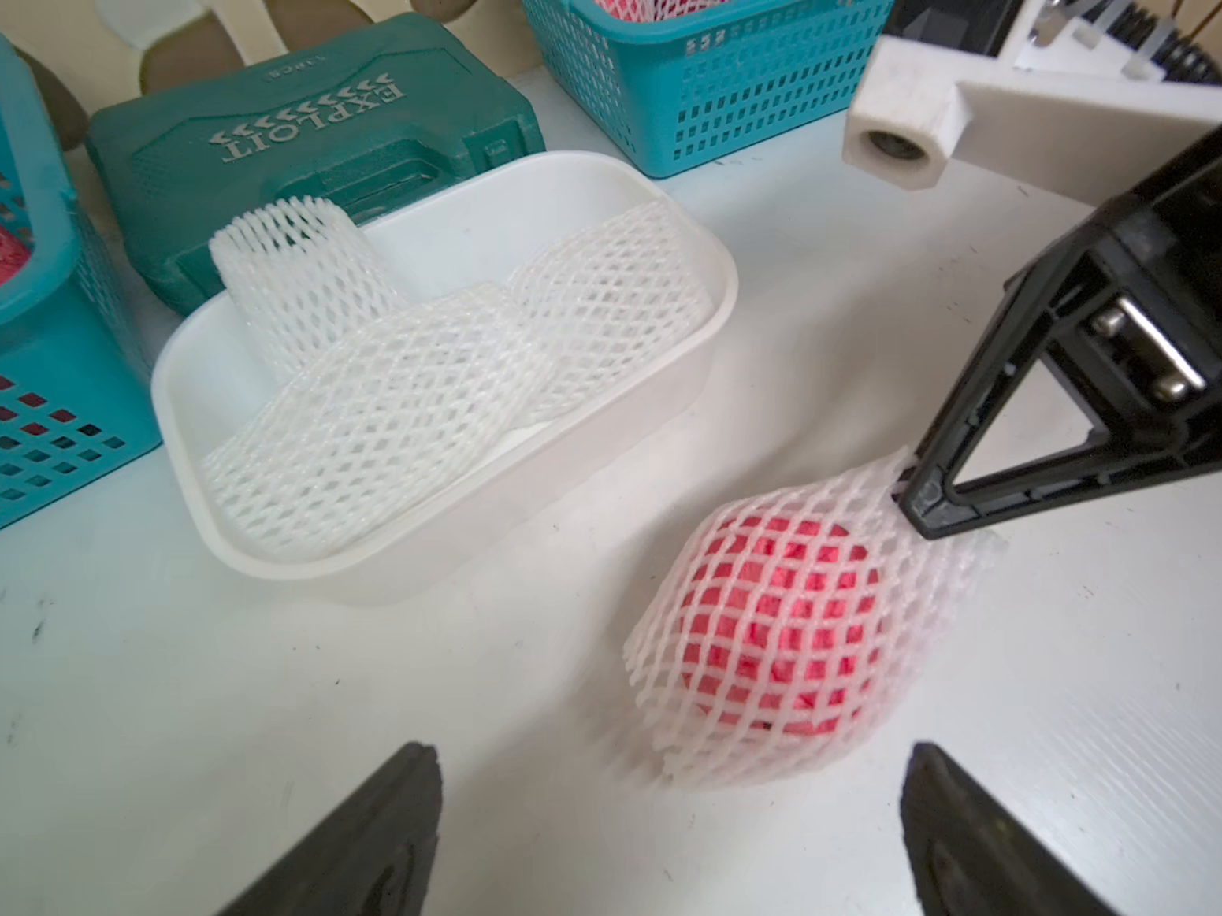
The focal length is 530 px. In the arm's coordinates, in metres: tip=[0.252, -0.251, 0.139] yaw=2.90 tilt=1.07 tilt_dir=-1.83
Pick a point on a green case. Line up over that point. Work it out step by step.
Green case: pixel (367, 120)
Where the gripper would land: (665, 812)
Gap right in the picture: about -0.191 m
Gap up in the picture: about 0.352 m
Picture right, in the arm's axes = (cos(yaw), sin(yaw)) = (cos(2.90), sin(2.90)) = (-0.971, 0.239)
Picture up, in the arm's axes = (-sin(yaw), cos(yaw)) = (-0.239, -0.971)
Move = gap right * picture right + gap up * picture up = -0.191 * (-0.971, 0.239) + 0.352 * (-0.239, -0.971) = (0.101, -0.387) m
Goal = tip + move = (0.252, -0.251) + (0.101, -0.387) = (0.353, -0.638) m
Length of the move = sqrt(0.101^2 + (-0.387)^2) = 0.400 m
Lined up to begin with (within 0.02 m)? 0.400 >= 0.02, so no
